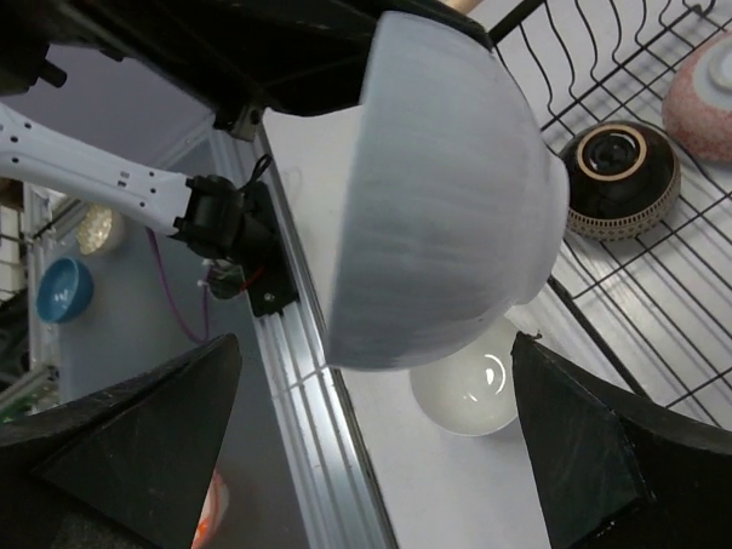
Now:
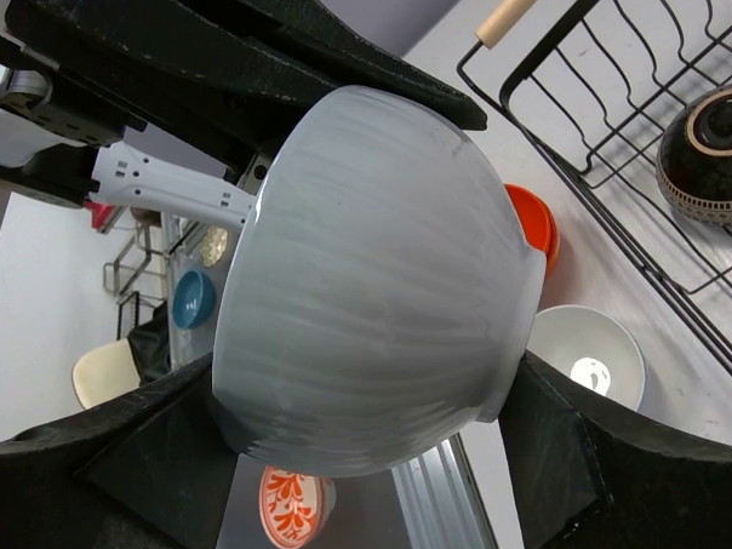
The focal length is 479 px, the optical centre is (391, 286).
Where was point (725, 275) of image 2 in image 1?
[600, 284]
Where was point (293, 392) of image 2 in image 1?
moved
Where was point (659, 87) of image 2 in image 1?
[552, 117]
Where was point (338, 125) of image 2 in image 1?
moved
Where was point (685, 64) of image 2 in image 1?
[573, 100]
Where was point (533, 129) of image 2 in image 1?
hidden
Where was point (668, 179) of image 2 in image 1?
hidden
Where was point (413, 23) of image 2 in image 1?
hidden
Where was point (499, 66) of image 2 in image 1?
hidden
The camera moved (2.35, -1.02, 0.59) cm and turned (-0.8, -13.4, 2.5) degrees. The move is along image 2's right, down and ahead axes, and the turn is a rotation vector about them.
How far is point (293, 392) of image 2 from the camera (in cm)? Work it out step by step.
Match in image 1: it moved, so can't triangulate
Depth ≈ 10.2 cm
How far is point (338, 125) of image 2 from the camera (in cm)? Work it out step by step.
Match in image 1: it moved, so can't triangulate
Depth ≈ 11.0 cm
